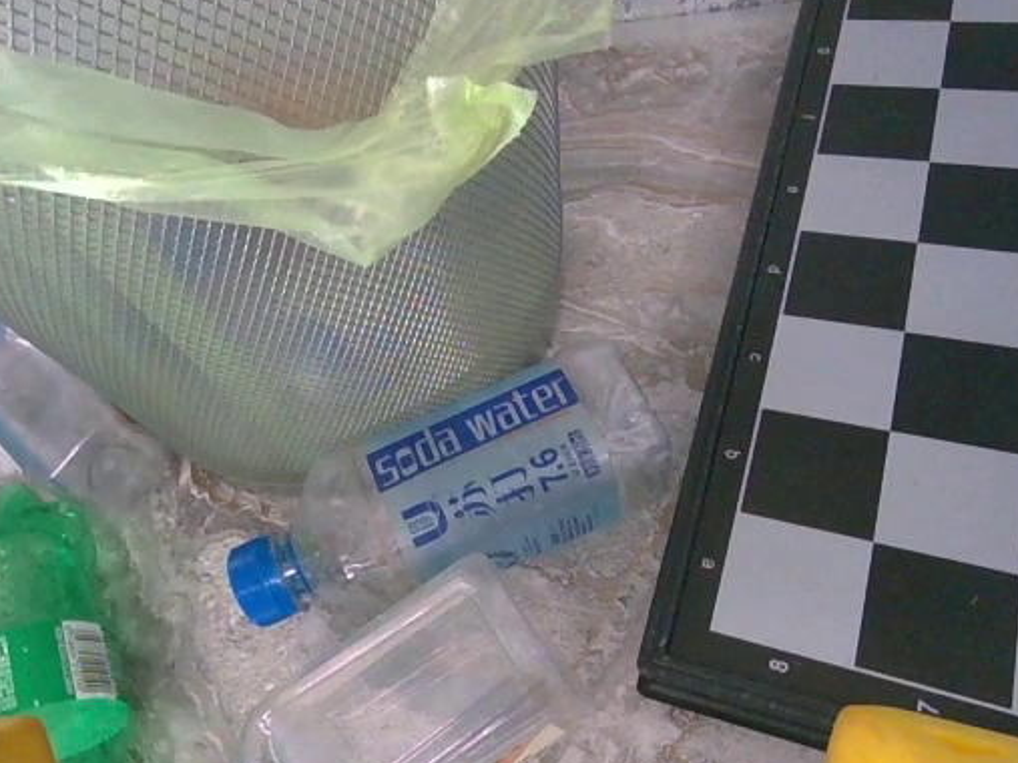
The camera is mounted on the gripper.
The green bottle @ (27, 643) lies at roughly 27.3 cm from the camera.
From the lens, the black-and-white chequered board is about 23.9 cm away.
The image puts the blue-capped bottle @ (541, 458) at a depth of 26.0 cm.
